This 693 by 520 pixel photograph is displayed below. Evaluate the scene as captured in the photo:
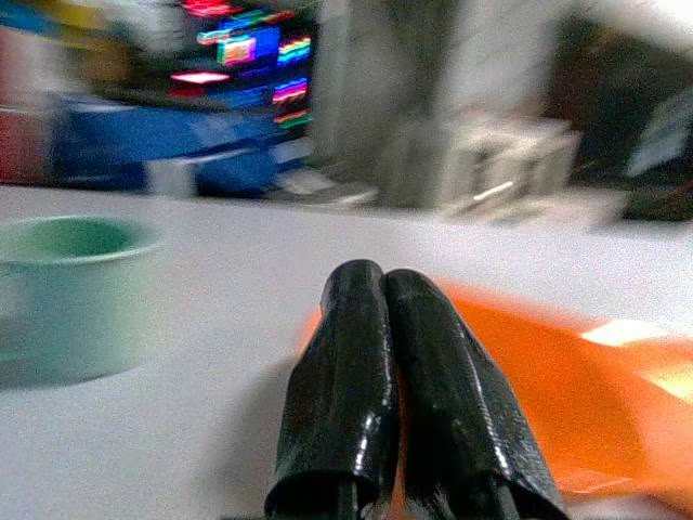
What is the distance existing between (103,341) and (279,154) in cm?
61.9

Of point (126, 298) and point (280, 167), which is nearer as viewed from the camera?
point (126, 298)

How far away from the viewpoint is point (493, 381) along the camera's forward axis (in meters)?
0.06

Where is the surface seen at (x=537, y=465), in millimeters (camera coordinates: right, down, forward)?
(26, 28, 58)

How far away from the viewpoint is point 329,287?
0.284ft

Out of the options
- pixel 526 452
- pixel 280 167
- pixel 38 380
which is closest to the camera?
pixel 526 452

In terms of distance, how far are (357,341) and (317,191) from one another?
2.556 feet

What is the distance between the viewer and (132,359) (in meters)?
0.28

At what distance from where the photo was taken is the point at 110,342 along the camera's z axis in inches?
10.22

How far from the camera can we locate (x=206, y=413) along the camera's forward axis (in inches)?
9.66

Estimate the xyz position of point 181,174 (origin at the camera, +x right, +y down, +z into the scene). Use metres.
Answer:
(-0.251, -0.125, 0.668)

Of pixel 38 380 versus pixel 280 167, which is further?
pixel 280 167

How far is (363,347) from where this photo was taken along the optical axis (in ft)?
0.21

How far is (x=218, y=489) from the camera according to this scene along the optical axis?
201 millimetres

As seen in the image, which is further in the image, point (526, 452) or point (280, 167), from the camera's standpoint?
point (280, 167)

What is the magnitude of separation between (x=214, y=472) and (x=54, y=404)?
100 mm

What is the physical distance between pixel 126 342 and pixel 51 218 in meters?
0.09

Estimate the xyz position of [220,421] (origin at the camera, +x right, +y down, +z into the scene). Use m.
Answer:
(-0.069, 0.091, 0.241)

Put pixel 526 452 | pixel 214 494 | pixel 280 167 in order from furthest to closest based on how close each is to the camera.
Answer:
pixel 280 167
pixel 214 494
pixel 526 452

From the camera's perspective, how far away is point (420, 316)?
0.07 m

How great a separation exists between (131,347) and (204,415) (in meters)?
0.07

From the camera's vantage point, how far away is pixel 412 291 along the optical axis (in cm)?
8.0
